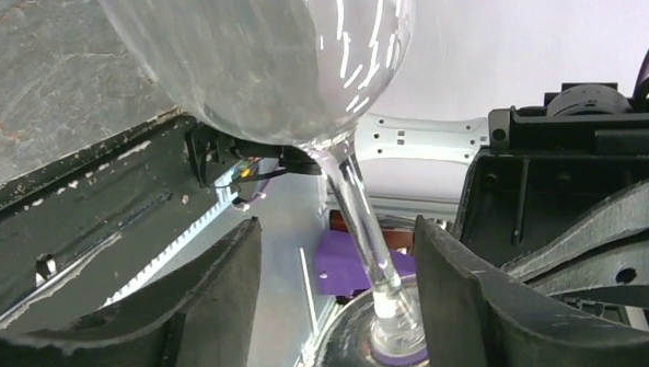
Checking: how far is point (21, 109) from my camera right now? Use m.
~0.341 meters
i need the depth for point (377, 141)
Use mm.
~537 millimeters
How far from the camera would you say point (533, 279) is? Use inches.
~6.7 inches
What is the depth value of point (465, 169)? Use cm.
~85.7 centimeters
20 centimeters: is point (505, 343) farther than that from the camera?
no
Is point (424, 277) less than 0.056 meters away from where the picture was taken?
no
